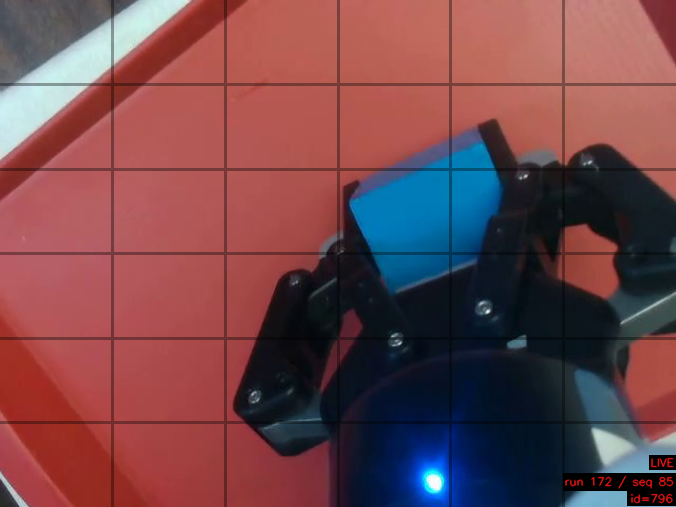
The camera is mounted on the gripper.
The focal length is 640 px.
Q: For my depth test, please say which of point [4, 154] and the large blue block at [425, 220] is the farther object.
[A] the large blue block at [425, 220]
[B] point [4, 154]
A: [B]
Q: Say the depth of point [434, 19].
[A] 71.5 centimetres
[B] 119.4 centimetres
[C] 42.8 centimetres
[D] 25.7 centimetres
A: [D]
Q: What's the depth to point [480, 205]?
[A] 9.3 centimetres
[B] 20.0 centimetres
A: [B]
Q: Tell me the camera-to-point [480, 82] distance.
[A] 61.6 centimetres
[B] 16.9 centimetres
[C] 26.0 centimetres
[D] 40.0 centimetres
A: [C]
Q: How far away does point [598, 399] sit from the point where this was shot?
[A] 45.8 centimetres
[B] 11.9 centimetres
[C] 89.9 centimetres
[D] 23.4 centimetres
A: [B]
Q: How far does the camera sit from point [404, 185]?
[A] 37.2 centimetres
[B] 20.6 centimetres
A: [B]
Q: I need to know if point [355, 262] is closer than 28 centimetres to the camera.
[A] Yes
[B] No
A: [A]
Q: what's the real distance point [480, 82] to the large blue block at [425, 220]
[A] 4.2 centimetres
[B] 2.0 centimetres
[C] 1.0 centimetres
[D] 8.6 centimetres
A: [D]
